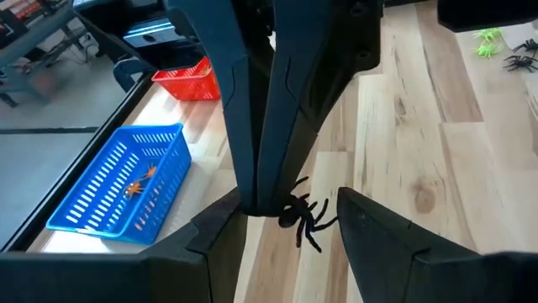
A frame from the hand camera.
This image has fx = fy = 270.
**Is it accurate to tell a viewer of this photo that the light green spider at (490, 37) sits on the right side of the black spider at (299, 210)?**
yes

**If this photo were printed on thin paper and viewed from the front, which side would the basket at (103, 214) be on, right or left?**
left

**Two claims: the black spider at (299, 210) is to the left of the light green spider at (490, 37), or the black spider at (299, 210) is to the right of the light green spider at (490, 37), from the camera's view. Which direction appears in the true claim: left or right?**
left

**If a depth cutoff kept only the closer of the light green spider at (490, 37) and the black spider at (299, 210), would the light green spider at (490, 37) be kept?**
no

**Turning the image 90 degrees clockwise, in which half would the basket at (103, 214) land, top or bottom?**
top

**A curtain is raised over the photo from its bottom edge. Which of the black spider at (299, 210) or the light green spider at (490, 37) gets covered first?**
the black spider

